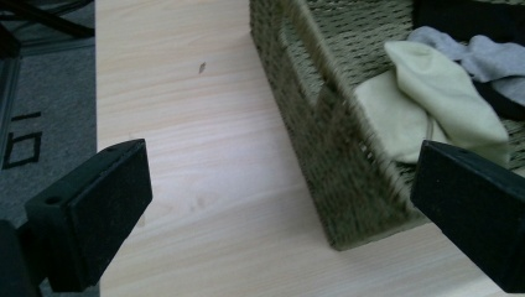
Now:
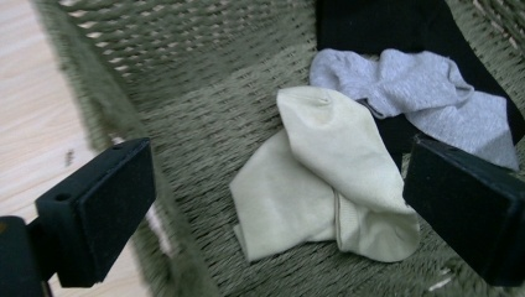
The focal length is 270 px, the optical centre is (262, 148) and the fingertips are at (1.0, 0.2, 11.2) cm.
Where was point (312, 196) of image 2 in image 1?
[408, 120]
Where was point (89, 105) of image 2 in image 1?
out of view
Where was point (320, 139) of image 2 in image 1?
[421, 77]
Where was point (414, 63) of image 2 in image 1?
[502, 48]
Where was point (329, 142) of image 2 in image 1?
[430, 81]
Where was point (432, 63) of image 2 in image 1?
[520, 49]
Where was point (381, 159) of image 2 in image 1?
[474, 99]
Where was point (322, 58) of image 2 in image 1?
[420, 30]
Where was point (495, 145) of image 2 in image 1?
out of view
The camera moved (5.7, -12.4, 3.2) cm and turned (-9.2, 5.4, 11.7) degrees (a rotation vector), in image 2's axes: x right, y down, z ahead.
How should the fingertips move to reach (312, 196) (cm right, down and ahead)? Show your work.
Same point in image 1: (408, 120)
Lens distortion: small
Corrected for the turn = (408, 120) rotated by (9.2, -5.4, -11.7) degrees = (369, 51)
Disparity in y = 51 - 196 = -145 px
Pixels from centre = 51 - 148 = -97 px
Depth = (focal length · move down - pixels from centre · move ahead) / disparity = (270 · (-12.4) - (-97) · 3.2) / (-145) = (-3348 - (-310.4)) / (-145) = -3037.6 / (-145) = 20.9 cm
Right of the camera = (x - centre x) · depth / focal length = (312 - 262) · 20.9 / 270 = 3.9 cm
Down from the camera = (y - centre y) · depth / focal length = (196 - 148) · 20.9 / 270 = 3.7 cm
Offset = (right, down, depth) - fingertips = (3.9, 3.7, 20.9) - (1.0, 0.2, 11.2) = (2.9, 3.5, 9.7) cm
If I closed now, would that point be between the fingertips? no
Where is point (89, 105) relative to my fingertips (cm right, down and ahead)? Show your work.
Same point in image 1: out of view, so can't triangulate
Depth by eye ≈ 12.4 cm
Right of the camera = (x - centre x) · depth / focal length = (89 - 262) · 12.4 / 270 = -7.9 cm
Down from the camera = (y - centre y) · depth / focal length = (105 - 148) · 12.4 / 270 = -2.0 cm
Offset = (right, down, depth) - fingertips = (-7.9, -2.0, 12.4) - (1.0, 0.2, 11.2) = (-8.9, -2.2, 1.2) cm
If I closed now, would that point be between the fingertips? no
